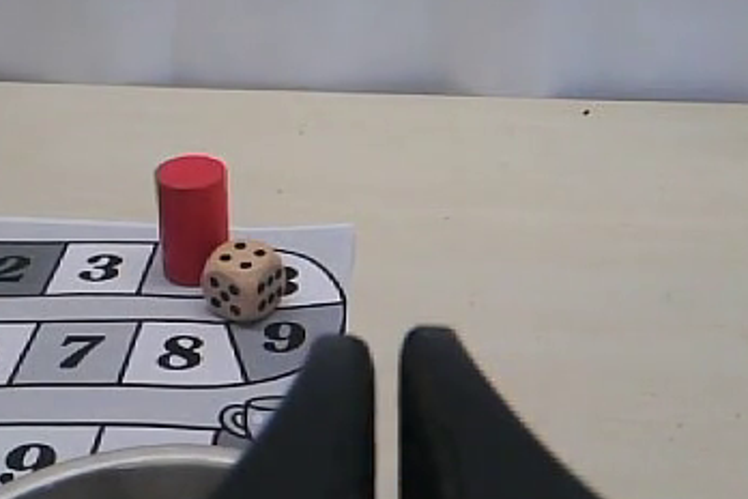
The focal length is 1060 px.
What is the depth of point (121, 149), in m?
0.643
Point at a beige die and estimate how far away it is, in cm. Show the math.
Pixel: (243, 274)
Opposite edges: (203, 272), (283, 288)
Apparent size = sqrt((283 - 203)^2 + (288 - 272)^2) = 82 px
Real size ≈ 3.8 cm
Distance from the camera = focal length * real size / apparent size = 1060 * 3.8 / 82 = 49.1 cm
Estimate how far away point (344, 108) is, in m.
0.698
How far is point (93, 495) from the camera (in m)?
0.345
